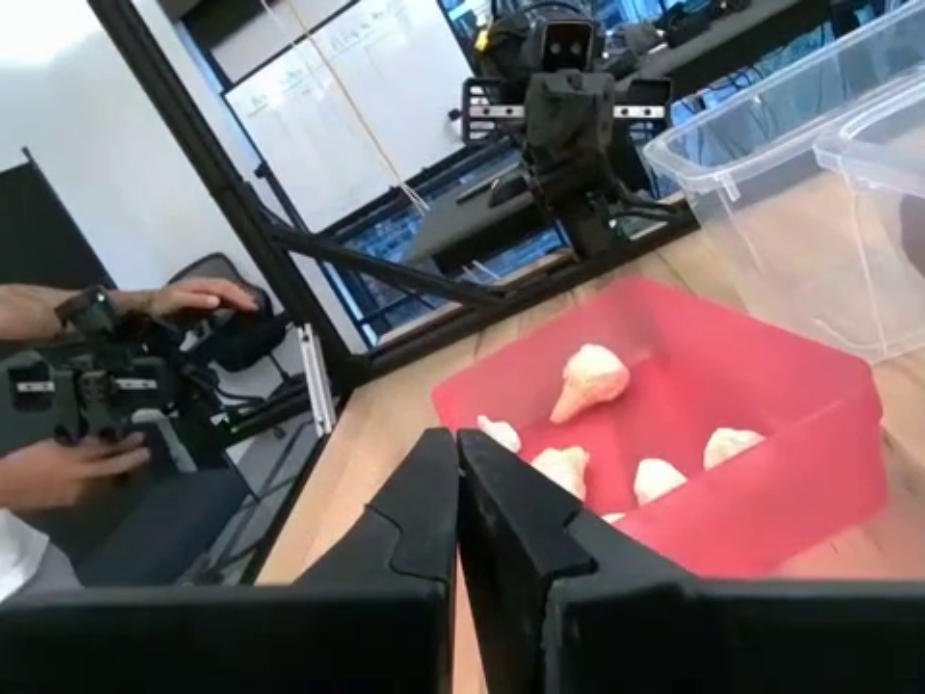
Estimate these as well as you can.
width of the stray garlic bulb @ (x=596, y=373)?

3.4cm

How far does the stray garlic bulb @ (x=596, y=373) extend at its longest?

7.0cm

From where this photo was taken, how far away is the stray garlic bulb @ (x=596, y=373)?

46.2cm

